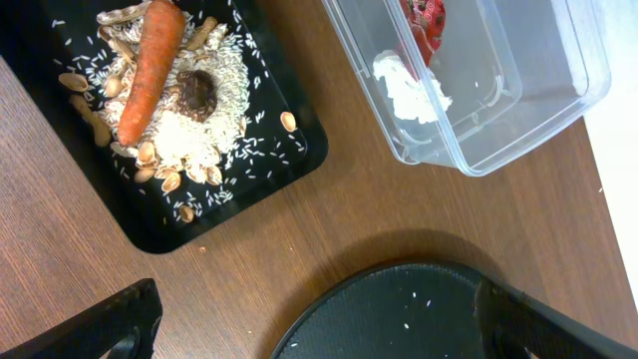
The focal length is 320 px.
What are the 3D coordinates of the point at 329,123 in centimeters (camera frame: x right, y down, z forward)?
(1.0, -6.0, 33.8)

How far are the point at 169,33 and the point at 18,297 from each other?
258 millimetres

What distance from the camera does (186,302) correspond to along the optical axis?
12.31 inches

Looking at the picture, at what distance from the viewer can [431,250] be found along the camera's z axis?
385mm

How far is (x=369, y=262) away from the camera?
1.193 ft

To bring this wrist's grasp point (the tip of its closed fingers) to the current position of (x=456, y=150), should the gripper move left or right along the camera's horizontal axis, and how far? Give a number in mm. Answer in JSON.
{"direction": "right", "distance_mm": 110}

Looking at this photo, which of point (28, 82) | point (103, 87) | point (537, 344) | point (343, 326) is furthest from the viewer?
point (343, 326)

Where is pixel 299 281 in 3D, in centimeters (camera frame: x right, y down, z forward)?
(-2.2, 10.7, 34.2)

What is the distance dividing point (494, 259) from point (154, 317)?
425mm

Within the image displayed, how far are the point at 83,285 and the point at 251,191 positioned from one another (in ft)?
0.557

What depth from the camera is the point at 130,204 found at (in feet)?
0.941

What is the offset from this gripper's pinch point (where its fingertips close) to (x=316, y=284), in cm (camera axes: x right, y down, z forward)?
(-0.3, 7.8, 25.3)

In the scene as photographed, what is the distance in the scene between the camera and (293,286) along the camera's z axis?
0.341 meters

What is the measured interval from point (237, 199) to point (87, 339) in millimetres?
249

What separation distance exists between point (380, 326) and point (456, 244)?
0.134 metres

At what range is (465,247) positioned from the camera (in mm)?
398

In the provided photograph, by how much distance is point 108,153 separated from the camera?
0.916 ft

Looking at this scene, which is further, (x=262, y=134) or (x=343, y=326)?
(x=343, y=326)

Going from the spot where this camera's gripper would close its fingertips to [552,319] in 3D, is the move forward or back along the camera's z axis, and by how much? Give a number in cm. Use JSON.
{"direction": "back", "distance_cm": 2.8}

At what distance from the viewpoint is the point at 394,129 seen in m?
0.352

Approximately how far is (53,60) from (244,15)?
6.43 inches

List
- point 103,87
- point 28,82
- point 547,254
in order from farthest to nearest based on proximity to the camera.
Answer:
point 547,254, point 103,87, point 28,82

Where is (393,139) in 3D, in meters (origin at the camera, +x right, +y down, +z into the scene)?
(0.080, -0.045, 0.355)

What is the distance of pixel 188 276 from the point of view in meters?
0.311

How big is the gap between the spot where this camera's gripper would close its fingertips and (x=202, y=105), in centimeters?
22.6

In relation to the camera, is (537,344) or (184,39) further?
(184,39)
